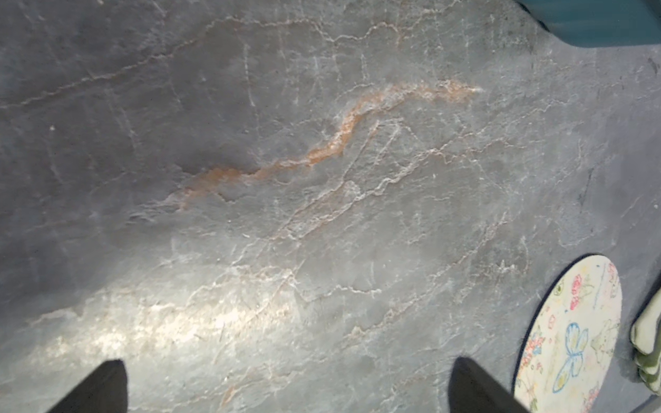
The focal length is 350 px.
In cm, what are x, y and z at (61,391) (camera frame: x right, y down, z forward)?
(-9.1, 5.9, 11.2)

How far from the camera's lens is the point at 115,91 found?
0.338 feet

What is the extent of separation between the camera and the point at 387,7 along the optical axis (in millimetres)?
162

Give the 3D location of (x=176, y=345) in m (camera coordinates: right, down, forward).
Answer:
(-0.060, 0.050, 0.133)

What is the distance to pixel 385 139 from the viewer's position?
0.580ft

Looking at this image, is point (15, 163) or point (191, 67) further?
point (191, 67)

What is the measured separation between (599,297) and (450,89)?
0.273m

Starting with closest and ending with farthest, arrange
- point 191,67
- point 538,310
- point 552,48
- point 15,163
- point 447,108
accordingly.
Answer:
point 15,163, point 191,67, point 447,108, point 552,48, point 538,310

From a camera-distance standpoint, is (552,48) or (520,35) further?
(552,48)

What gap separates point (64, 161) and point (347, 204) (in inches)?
4.55

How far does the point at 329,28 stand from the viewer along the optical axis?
14.6 cm

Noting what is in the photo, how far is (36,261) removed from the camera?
0.100m

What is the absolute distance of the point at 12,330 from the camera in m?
0.100

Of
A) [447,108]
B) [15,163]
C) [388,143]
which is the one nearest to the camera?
[15,163]

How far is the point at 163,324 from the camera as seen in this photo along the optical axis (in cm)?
12.9

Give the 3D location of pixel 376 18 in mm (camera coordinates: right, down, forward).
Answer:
(20, -80, 159)

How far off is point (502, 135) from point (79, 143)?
0.227 metres

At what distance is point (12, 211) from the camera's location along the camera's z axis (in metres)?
0.093

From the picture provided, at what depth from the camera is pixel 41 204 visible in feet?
0.319

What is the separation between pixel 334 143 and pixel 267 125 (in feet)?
0.113

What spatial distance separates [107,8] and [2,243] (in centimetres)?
7.4

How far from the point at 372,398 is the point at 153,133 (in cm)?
17.6
